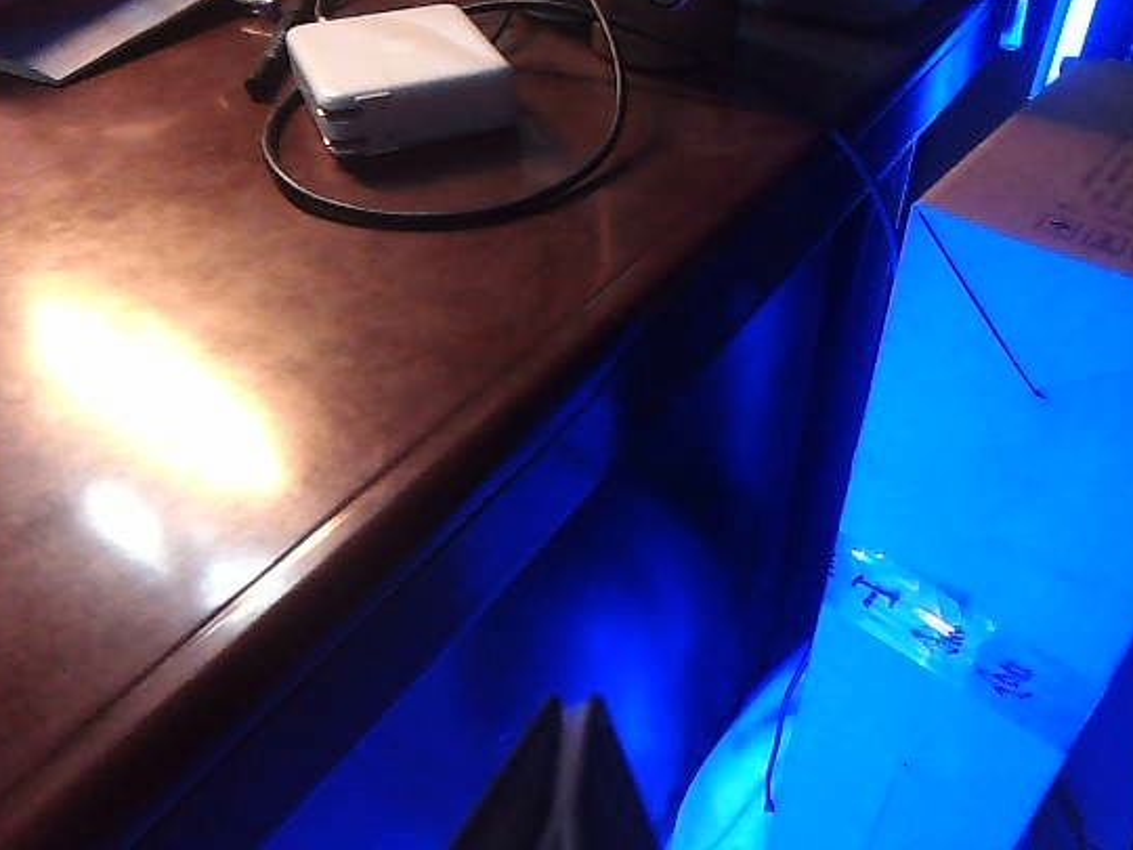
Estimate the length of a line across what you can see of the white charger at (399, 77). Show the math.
Physical span ~ 8.0 cm
Edge pixels: (306, 96), (501, 57)
Apparent span = sqrt((501 - 306)**2 + (96 - 57)**2) = 199 px
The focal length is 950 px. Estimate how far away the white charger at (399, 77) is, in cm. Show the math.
Distance from the camera = focal length * physical span / apparent span = 950 * 8.0 / 199 = 38.2 cm
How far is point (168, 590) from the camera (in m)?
0.225
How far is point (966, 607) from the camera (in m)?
0.387
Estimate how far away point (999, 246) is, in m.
0.303
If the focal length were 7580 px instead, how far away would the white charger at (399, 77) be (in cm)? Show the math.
Distance from the camera = focal length * physical span / apparent span = 7580 * 8.0 / 199 = 304.7 cm
